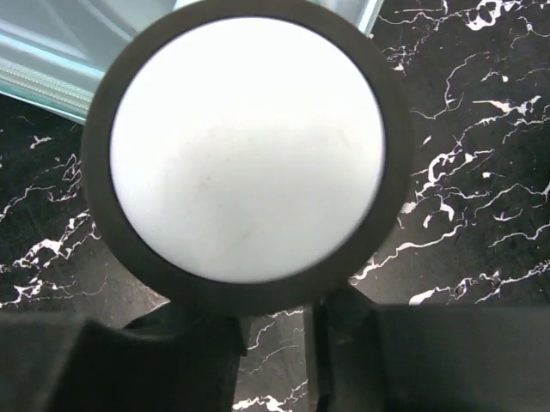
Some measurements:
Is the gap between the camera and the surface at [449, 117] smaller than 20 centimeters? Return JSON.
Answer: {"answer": false}
